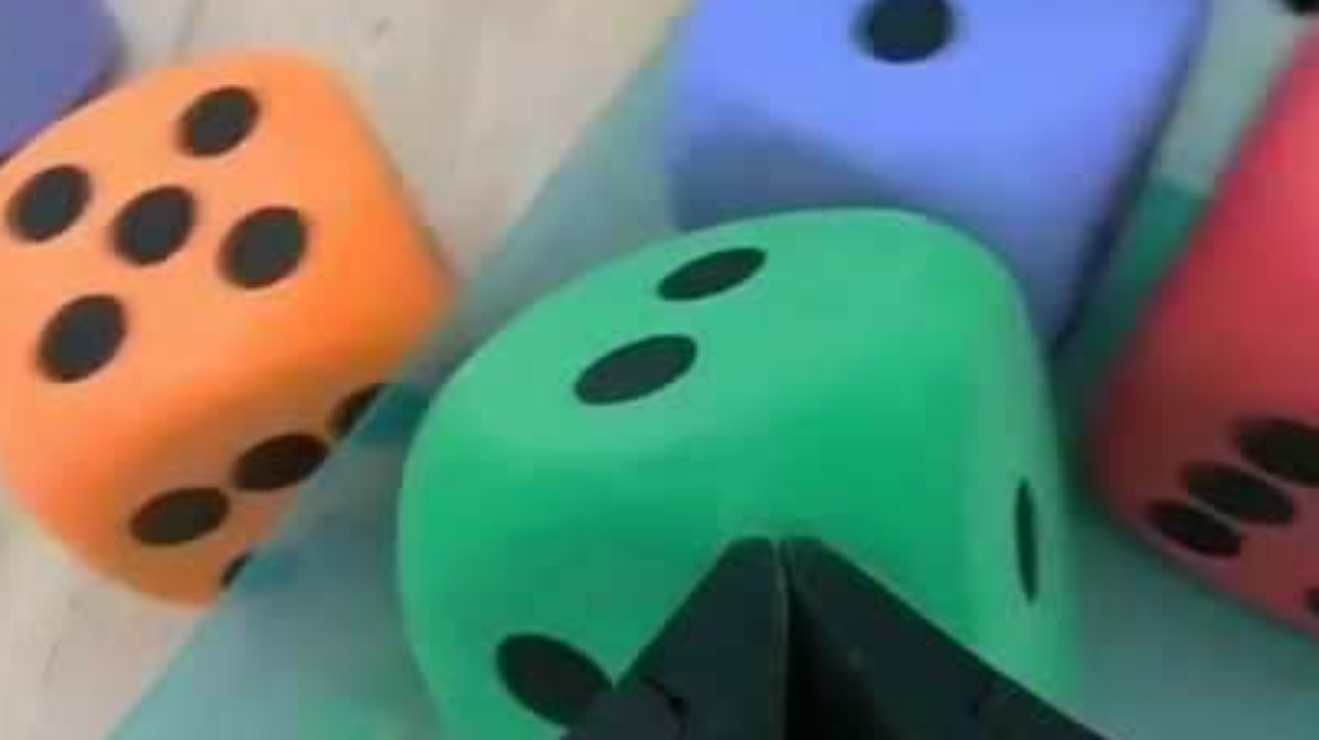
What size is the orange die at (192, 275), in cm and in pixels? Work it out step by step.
Real span ≈ 8.7 cm
Opposite edges: (18, 493), (345, 85)
Apparent span = √((345 − 18)² + (493 − 85)²) = 523 px
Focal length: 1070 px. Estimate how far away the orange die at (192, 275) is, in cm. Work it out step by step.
Distance = focal length × real span ÷ apparent span = 1070 × 8.7 ÷ 523 = 17.8 cm
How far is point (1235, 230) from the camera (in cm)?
14.3
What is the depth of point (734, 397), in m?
0.114
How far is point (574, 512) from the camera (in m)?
0.115
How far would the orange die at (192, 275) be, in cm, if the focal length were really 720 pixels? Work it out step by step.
Distance = focal length × real span ÷ apparent span = 720 × 8.7 ÷ 523 = 12.0 cm
